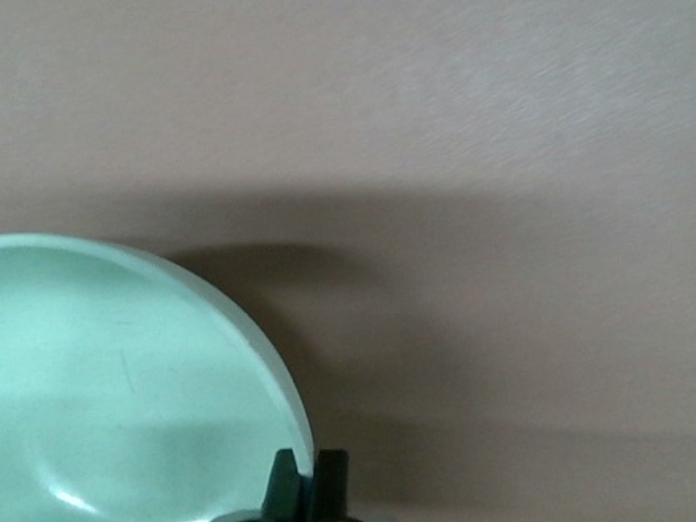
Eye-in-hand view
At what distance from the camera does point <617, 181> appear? 173mm
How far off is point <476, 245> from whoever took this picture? 180mm
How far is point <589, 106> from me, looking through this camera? 170mm
